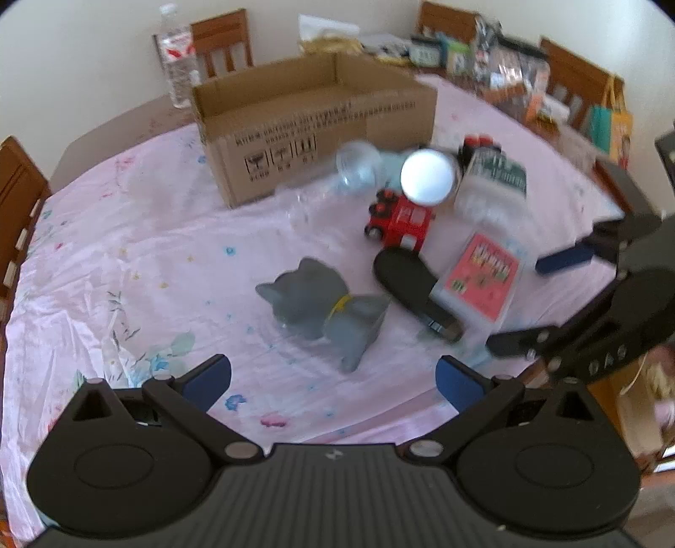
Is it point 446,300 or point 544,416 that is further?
point 446,300

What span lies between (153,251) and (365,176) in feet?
0.678

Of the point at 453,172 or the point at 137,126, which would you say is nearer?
the point at 453,172

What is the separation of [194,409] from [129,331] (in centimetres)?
18.4

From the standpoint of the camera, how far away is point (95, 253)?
0.260m

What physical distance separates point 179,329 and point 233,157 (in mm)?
147

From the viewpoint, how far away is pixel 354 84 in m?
0.425

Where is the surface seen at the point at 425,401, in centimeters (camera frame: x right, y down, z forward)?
(5.5, 7.1, 17.5)

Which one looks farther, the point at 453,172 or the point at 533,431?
the point at 453,172

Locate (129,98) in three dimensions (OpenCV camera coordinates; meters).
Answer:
(-0.849, -0.773, 0.931)

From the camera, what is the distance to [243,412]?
0.583 feet

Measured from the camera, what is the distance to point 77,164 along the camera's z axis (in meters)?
0.413

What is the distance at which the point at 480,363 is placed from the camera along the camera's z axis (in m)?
0.189

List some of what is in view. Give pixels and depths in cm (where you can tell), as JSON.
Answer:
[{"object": "open cardboard box", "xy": [312, 122], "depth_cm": 25.4}, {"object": "white-capped pill bottle", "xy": [425, 177], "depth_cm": 20.7}, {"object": "water bottle", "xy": [177, 59]}, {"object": "green label", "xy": [493, 184], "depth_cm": 23.7}, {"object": "red toy train", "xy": [400, 221], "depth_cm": 23.0}, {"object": "pink card box", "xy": [482, 276], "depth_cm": 21.1}]

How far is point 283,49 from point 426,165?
4.457ft

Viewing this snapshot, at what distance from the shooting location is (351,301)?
0.582 ft

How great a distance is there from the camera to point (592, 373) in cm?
9.8

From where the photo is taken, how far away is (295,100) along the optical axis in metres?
0.416
